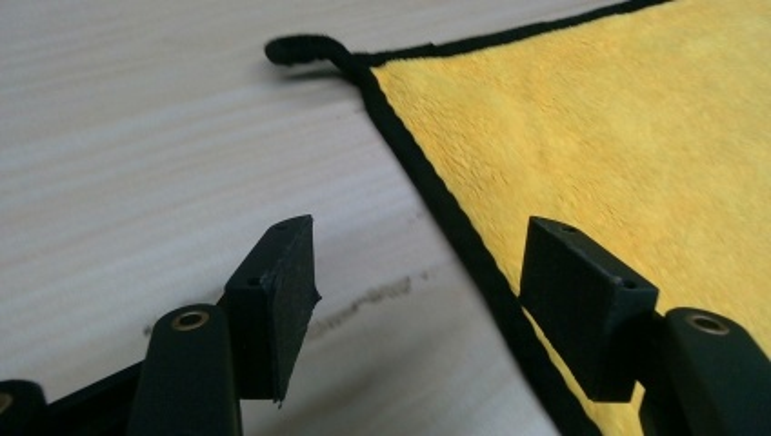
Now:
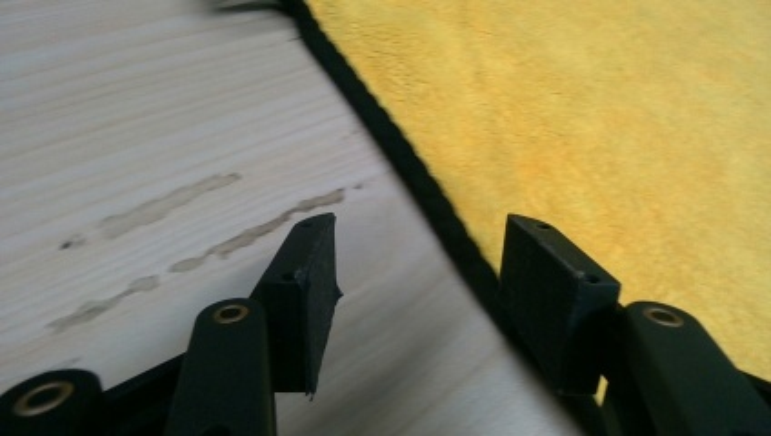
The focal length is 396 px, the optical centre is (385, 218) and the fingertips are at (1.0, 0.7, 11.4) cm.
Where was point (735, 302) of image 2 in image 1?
out of view
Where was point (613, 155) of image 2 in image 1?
[681, 247]
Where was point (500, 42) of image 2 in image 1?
[563, 117]
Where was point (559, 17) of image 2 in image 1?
[622, 89]
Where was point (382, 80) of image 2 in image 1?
[448, 162]
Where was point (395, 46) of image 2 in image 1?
[461, 124]
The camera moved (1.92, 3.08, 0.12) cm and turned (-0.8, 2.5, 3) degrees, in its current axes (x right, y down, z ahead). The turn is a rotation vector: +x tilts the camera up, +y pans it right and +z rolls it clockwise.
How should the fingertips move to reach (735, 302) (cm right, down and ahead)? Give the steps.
Match in image 1: out of view, so can't triangulate
Depth ≈ 14.3 cm
Right of the camera ≈ 12.8 cm
Down from the camera ≈ 3.1 cm
From the fingertips = (right, down, depth) - fingertips = (12.8, 3.1, 14.3) - (1.0, 0.7, 11.4) = (11.8, 2.4, 2.9) cm
Between the fingers? no
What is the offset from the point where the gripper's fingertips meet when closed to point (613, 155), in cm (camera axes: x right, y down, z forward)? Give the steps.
Match in image 1: (681, 247)
Lens distortion: small
Without the rotation = (681, 247) rotated by (0.8, -2.5, -3) degrees = (656, 226)
Parallax in y = 226 - 155 = 71 px
Pixels from centre = 226 - 218 = 8 px
Depth = (focal length × move down - pixels from centre × move ahead) / parallax = (396 × 3.08 - 8 × 0.12) / 71 = (1219.68 - 0.96) / 71 = 1218.72 / 71 = 17.2 cm
Right of the camera = (x - centre x) × depth / focal length = (613 - 385) × 17.2 / 396 = 9.9 cm
Down from the camera = (y - centre y) × depth / focal length = (155 - 218) × 17.2 / 396 = -2.7 cm
From the fingertips = (right, down, depth) - fingertips = (9.9, -2.7, 17.2) - (1.0, 0.7, 11.4) = (8.9, -3.4, 5.8) cm
Between the fingers? no
